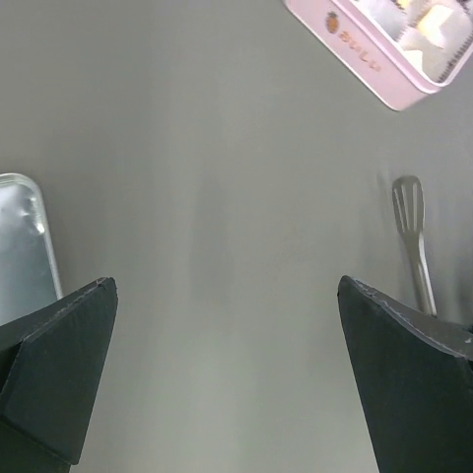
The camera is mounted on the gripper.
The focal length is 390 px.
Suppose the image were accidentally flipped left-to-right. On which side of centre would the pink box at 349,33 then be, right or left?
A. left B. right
A.
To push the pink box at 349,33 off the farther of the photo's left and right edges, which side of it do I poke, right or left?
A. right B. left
A.
